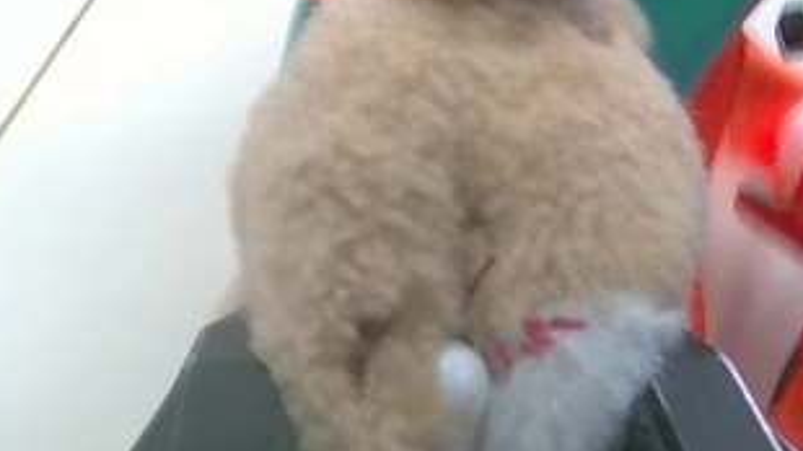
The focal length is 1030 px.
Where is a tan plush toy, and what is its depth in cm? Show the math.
Location: (480, 301)
Endpoints: (262, 365), (661, 365)
Size in pixels = 661 - 262 = 399 px
Physical size ≈ 2.8 cm
Distance from the camera = focal length · physical size / size in pixels = 1030 · 2.8 / 399 = 7.2 cm
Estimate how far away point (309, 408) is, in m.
0.071
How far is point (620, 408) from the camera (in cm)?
7.0
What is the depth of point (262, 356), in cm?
7.5
